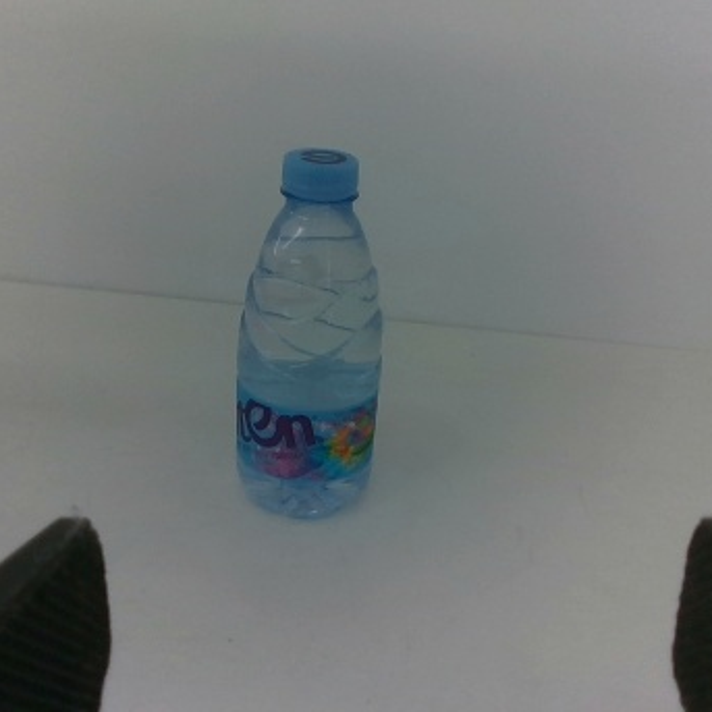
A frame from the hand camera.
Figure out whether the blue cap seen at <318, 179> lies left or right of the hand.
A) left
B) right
A) left

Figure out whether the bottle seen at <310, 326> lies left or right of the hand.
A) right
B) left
B) left

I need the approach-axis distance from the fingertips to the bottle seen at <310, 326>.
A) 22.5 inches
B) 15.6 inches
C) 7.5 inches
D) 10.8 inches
D) 10.8 inches

